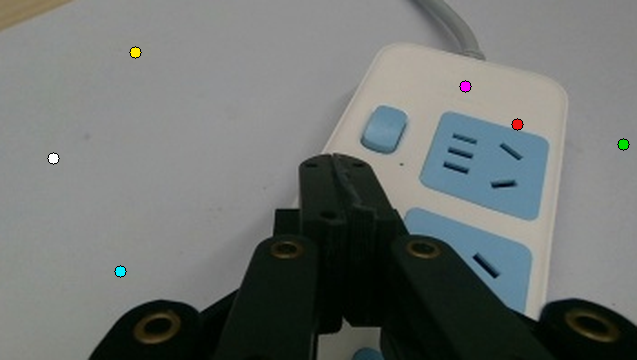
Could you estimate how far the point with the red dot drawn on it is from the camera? ~13.5cm
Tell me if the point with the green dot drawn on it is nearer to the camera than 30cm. Yes
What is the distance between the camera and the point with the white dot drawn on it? ~16.3cm
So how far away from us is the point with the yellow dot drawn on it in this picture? ~20.3cm
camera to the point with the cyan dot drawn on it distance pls ~13.4cm
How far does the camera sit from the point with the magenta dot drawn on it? ~14.6cm
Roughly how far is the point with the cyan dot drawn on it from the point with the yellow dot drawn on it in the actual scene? ~12.4cm
